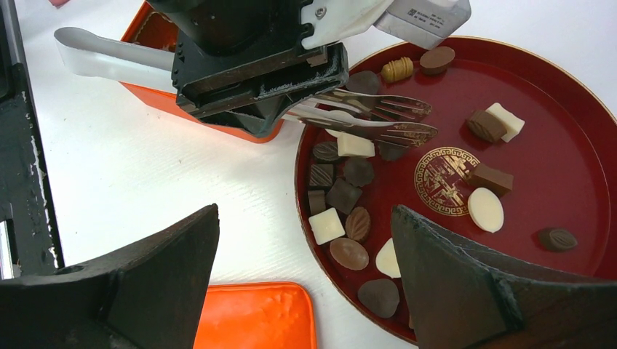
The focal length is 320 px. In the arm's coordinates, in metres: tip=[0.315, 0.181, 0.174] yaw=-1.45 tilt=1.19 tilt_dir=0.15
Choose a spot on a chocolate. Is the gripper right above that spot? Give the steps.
Chocolate: pixel (350, 254)
Where the gripper would land: (318, 240)
Offset right in the image ≈ 0.029 m
Offset up in the image ≈ -0.013 m
Image right, in the arm's axes = (cos(yaw), sin(yaw)) = (cos(-1.45), sin(-1.45)) = (0.121, -0.993)
Image up, in the arm's axes = (-sin(yaw), cos(yaw)) = (0.993, 0.121)
Move = offset right × image right + offset up × image up = 0.029 × (0.121, -0.993) + (-0.013) × (0.993, 0.121) = (-0.009, -0.030) m
Goal = tip + move = (0.315, 0.181) + (-0.009, -0.030) = (0.306, 0.151) m
Distance to move = √((-0.009)² + (-0.030)²) = 0.031 m
Lined up (within 0.02 m)? 0.031 ≥ 0.02, so no
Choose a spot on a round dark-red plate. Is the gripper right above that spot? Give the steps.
Round dark-red plate: pixel (558, 158)
Where the gripper would land: (318, 240)
Offset right in the image ≈ 0.234 m
Offset up in the image ≈ 0.076 m
Image right, in the arm's axes = (cos(yaw), sin(yaw)) = (cos(-1.45), sin(-1.45)) = (0.121, -0.993)
Image up, in the arm's axes = (-sin(yaw), cos(yaw)) = (0.993, 0.121)
Move = offset right × image right + offset up × image up = 0.234 × (0.121, -0.993) + 0.076 × (0.993, 0.121) = (0.104, -0.223) m
Goal = tip + move = (0.315, 0.181) + (0.104, -0.223) = (0.419, -0.042) m
Distance to move = √(0.104² + (-0.223)²) = 0.246 m
Lined up (within 0.02 m)? 0.246 ≥ 0.02, so no
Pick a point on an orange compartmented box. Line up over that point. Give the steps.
Orange compartmented box: pixel (153, 32)
Where the gripper would land: (318, 240)
Offset right in the image ≈ -0.184 m
Offset up in the image ≈ 0.234 m
Image right, in the arm's axes = (cos(yaw), sin(yaw)) = (cos(-1.45), sin(-1.45)) = (0.121, -0.993)
Image up, in the arm's axes = (-sin(yaw), cos(yaw)) = (0.993, 0.121)
Move = offset right × image right + offset up × image up = -0.184 × (0.121, -0.993) + 0.234 × (0.993, 0.121) = (0.210, 0.211) m
Goal = tip + move = (0.315, 0.181) + (0.210, 0.211) = (0.525, 0.392) m
Distance to move = √(0.210² + 0.211²) = 0.298 m
Lined up to begin with (within 0.02 m)? 0.298 ≥ 0.02, so no
